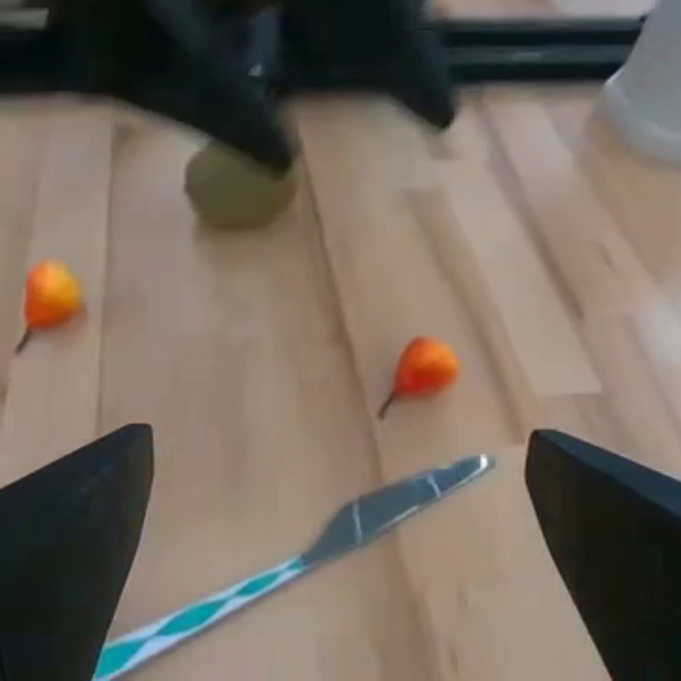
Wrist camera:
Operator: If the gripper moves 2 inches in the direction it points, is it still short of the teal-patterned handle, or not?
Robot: Yes.
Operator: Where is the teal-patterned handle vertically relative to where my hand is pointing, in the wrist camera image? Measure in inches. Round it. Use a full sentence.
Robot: Aligning the fingers with the teal-patterned handle, as seen in the wrist camera, takes a vertical move of 6 inches down.
